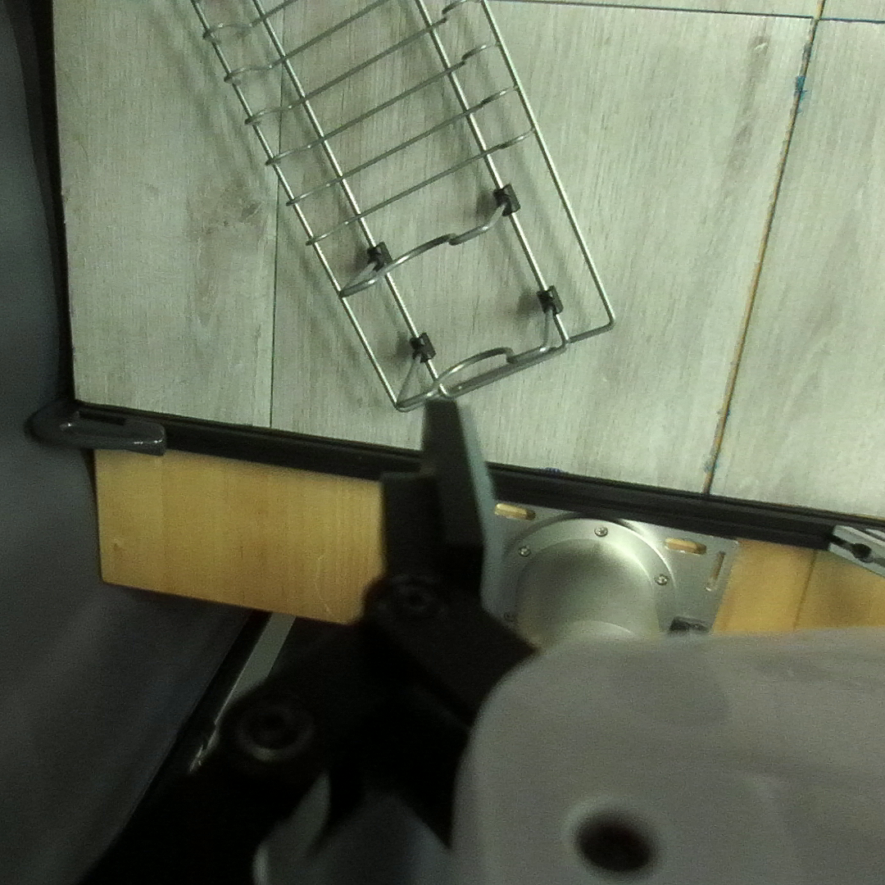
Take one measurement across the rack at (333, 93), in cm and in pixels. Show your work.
Real span ≈ 16.6 cm
Opposite edges: (293, 212), (532, 111)
Span in pixels = √((532 - 293)² + (212 - 111)²) = 259 px
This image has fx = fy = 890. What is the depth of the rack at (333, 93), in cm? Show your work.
Distance = focal length × real span / span in pixels = 890 × 16.6 / 259 = 57.0 cm
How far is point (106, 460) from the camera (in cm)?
70.0
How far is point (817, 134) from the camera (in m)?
0.513
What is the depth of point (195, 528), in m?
0.705
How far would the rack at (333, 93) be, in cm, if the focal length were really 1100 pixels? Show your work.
Distance = focal length × real span / span in pixels = 1100 × 16.6 / 259 = 70.5 cm
